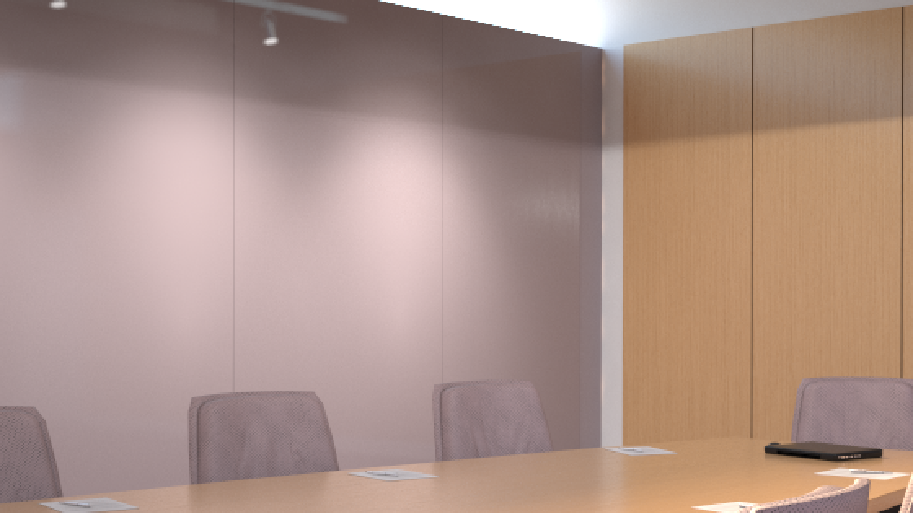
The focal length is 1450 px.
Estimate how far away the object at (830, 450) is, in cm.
472.7
